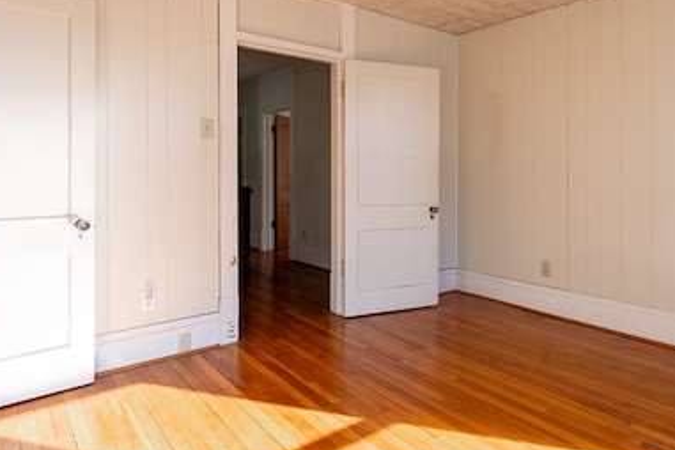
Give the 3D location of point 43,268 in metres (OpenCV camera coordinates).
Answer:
(-1.49, 0.20, 2.87)

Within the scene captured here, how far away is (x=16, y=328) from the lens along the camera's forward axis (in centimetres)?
283

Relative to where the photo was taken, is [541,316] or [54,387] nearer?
[54,387]

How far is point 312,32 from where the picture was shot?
12.8ft

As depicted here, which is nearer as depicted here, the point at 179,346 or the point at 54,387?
the point at 54,387

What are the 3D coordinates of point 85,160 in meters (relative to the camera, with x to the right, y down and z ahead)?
(-1.36, -0.37, 2.94)

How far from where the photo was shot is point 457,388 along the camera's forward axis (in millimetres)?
2842

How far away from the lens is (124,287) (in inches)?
130

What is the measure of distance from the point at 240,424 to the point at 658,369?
2438 mm

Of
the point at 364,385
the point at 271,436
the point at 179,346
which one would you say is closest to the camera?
the point at 271,436

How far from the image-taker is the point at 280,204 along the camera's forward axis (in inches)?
307

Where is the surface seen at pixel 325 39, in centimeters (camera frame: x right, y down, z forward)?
(-9, -151, 398)

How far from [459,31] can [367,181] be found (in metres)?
1.85

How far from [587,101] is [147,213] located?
130 inches

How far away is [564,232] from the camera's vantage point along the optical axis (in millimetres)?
3966

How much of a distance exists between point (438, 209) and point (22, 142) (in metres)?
3.13

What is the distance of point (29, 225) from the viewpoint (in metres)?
2.81

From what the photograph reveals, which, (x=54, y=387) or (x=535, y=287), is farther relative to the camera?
(x=535, y=287)

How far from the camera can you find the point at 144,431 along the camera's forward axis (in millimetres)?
2556

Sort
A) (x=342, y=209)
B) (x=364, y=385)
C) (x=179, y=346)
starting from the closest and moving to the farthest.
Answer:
(x=364, y=385), (x=179, y=346), (x=342, y=209)

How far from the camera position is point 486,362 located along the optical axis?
3.20 meters

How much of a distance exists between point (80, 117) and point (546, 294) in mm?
3595

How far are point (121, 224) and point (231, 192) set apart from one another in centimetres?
71
